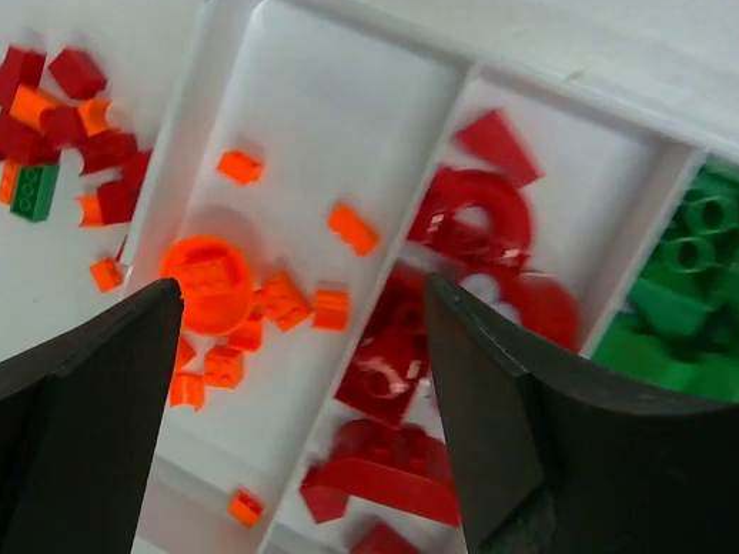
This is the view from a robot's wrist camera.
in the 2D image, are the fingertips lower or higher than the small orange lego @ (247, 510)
higher

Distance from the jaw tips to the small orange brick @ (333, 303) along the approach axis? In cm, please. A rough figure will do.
5 cm

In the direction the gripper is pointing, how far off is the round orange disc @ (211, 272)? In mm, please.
61 mm

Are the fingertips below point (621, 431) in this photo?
no

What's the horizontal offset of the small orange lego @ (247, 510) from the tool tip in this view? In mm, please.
left: 33 mm

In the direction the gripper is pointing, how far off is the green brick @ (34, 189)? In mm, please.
114 mm

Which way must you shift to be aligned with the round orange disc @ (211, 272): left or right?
left

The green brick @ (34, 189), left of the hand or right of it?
left

